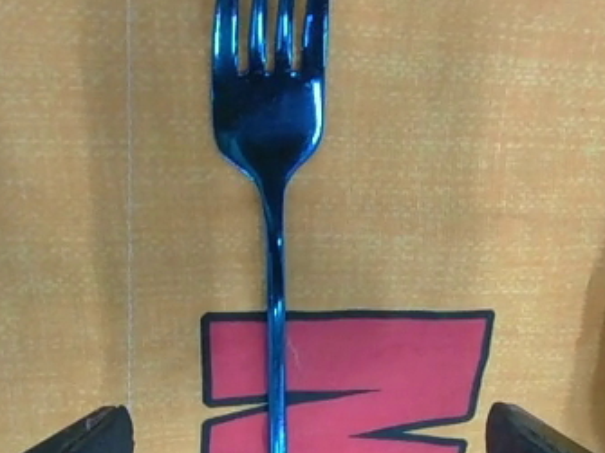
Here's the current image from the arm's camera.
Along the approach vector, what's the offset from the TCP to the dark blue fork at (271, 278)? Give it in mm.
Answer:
about 34 millimeters
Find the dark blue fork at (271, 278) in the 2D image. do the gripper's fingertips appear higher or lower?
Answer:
lower
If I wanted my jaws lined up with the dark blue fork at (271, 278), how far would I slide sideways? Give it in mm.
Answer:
8 millimeters to the left
